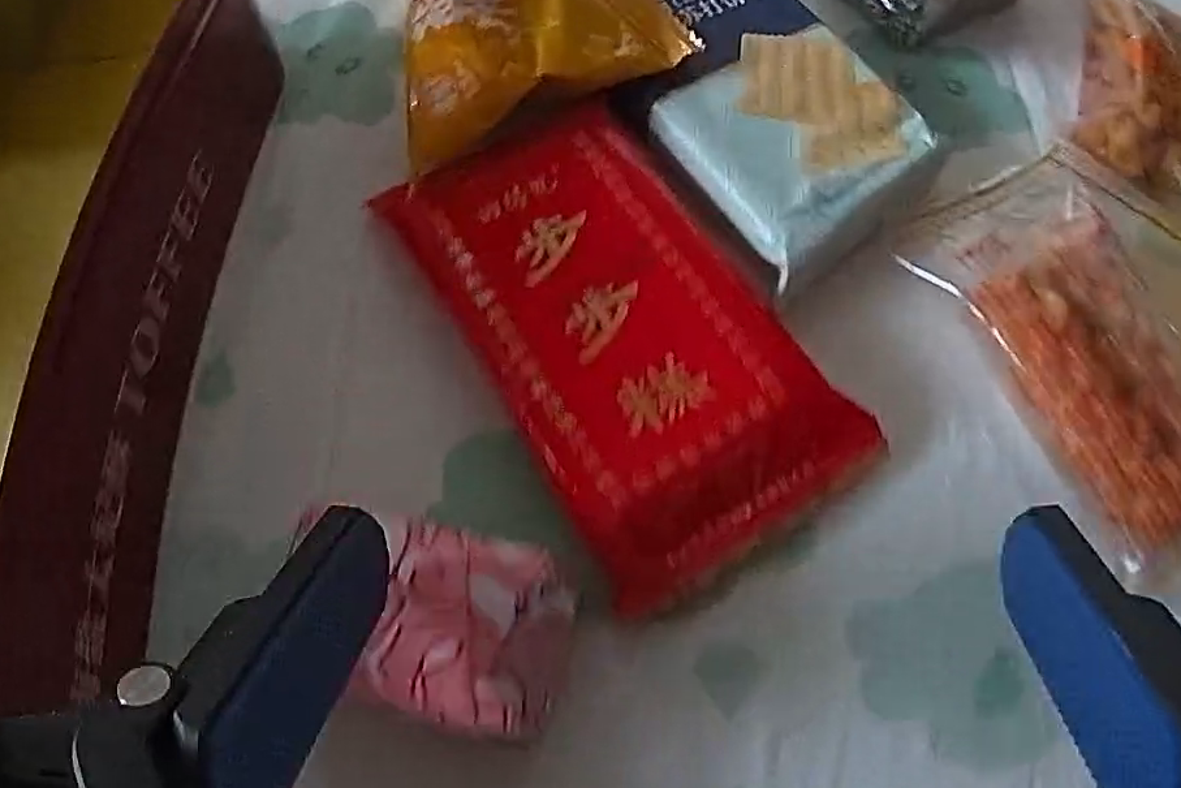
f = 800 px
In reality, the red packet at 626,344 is 5.3 centimetres wide.
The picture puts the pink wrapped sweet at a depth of 11.5 centimetres.
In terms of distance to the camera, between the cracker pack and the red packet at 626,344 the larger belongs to the cracker pack.
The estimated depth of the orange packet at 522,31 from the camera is 16.6 centimetres.
